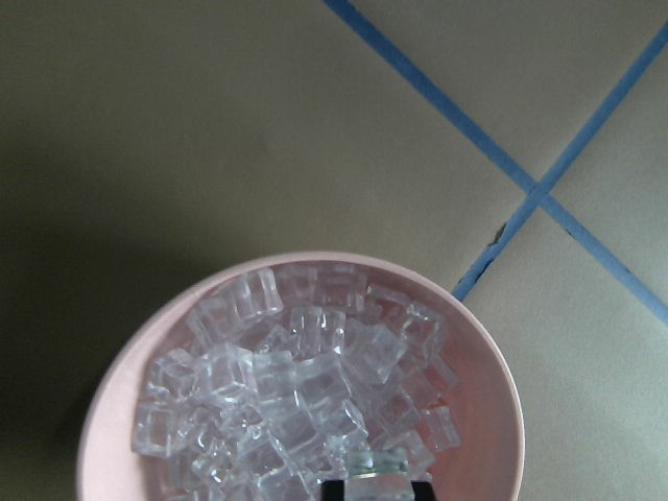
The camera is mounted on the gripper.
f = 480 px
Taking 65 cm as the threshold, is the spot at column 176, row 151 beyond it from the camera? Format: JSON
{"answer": false}
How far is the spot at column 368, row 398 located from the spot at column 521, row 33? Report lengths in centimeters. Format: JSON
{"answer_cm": 24.2}
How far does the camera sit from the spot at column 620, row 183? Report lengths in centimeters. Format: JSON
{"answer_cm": 33.1}
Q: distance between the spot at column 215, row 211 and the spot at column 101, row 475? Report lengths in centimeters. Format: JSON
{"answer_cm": 14.8}
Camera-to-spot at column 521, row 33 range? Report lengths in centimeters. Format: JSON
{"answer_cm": 30.5}
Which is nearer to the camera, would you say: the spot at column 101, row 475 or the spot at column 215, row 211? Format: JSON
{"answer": "spot at column 101, row 475"}
